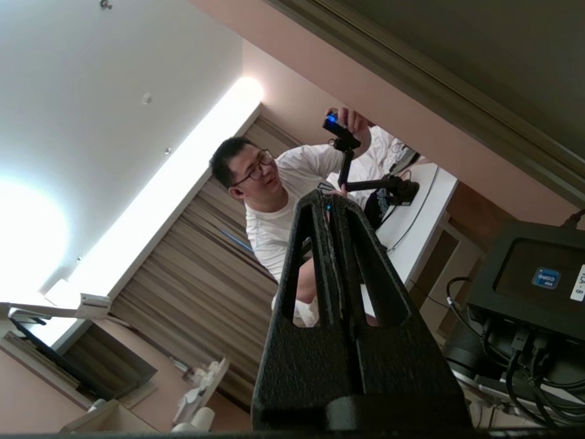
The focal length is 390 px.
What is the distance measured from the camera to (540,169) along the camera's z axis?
0.928 m

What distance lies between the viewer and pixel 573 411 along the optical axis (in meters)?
0.360

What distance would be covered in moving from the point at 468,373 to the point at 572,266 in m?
0.290

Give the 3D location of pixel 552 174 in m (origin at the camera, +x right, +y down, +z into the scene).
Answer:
(0.624, -0.108, 0.927)

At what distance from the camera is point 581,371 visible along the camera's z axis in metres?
0.368

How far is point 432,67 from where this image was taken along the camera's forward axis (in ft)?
3.039

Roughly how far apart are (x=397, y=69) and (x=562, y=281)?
2.278 feet

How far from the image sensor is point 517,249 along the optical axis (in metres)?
0.435

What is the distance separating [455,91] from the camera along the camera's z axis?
0.927 m

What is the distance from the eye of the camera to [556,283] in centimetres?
39.0

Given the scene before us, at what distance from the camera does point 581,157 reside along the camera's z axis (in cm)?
92.4

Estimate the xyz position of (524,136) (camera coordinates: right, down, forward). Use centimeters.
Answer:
(55.4, -19.8, 92.6)

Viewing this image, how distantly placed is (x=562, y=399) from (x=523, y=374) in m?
0.038

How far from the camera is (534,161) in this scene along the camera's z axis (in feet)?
3.047

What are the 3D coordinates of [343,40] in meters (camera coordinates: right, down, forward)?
(0.125, -0.434, 0.949)
